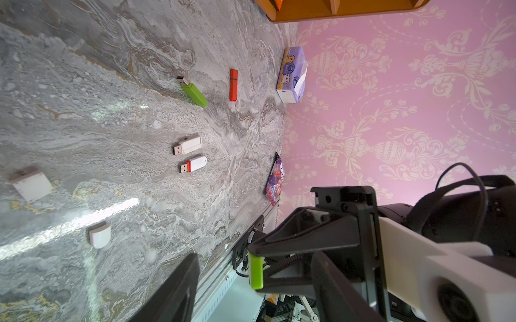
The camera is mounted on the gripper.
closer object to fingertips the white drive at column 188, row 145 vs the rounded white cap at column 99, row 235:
the rounded white cap
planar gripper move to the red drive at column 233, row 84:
left 1.7 inches; up 1.9 inches
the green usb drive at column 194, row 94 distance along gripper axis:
7.8 inches
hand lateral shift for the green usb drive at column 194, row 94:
left 3.3 inches
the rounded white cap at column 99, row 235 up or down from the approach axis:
down
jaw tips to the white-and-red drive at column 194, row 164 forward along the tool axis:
7.6 inches
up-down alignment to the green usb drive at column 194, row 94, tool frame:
up 1.9 inches
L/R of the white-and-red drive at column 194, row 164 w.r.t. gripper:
left
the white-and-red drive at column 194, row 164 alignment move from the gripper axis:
left 3.9 inches; down 2.0 inches
